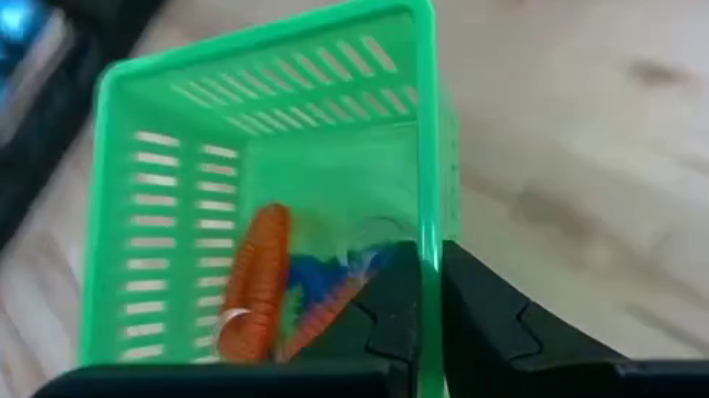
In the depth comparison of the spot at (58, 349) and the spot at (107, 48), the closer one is the spot at (58, 349).
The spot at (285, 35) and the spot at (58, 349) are 30.1 cm apart.
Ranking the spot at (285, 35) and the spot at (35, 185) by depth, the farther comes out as the spot at (35, 185).
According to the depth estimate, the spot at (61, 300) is 34.2 cm from the camera.
